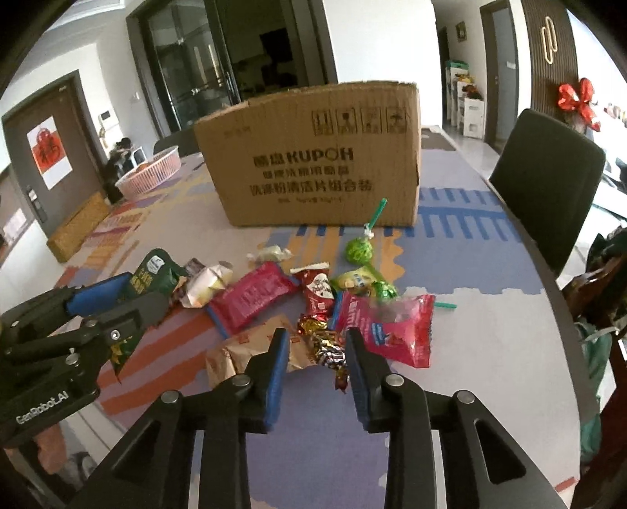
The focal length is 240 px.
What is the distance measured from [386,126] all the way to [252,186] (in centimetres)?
15.2

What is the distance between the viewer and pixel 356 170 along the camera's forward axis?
209 millimetres

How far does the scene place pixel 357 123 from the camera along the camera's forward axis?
174 millimetres

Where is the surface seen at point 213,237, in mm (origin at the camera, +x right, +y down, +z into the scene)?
(-139, -43, 302)

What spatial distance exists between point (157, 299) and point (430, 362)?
0.18 meters

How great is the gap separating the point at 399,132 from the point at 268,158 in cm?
12.7

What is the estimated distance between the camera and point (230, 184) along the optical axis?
0.25 m

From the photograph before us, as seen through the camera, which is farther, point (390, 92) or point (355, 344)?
point (390, 92)

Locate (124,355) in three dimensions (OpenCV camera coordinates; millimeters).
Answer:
(-114, 51, 102)

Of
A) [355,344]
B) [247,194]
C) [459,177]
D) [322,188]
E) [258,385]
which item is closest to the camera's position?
[258,385]

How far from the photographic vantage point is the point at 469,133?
248.8 cm

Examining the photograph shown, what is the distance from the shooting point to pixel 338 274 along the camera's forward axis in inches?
8.66

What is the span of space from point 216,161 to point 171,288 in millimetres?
173

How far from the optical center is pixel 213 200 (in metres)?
0.39

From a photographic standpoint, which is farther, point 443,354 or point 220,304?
point 220,304

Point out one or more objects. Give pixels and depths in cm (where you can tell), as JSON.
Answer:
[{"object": "cardboard box", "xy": [314, 157], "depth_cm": 20.8}, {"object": "pink bag", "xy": [396, 333], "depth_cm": 14.2}, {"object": "foil-wrapped candy", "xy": [327, 349]}]

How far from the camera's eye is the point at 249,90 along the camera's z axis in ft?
9.45

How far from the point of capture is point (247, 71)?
104.53 inches
